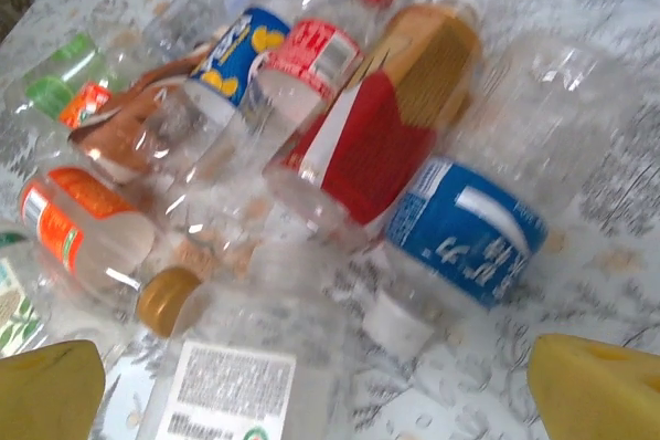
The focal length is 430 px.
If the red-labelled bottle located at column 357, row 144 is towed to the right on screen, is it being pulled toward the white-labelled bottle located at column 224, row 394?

No.

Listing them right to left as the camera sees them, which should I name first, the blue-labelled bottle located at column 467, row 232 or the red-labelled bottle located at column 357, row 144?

The blue-labelled bottle.

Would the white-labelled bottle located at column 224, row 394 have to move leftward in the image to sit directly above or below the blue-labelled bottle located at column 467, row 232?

No.

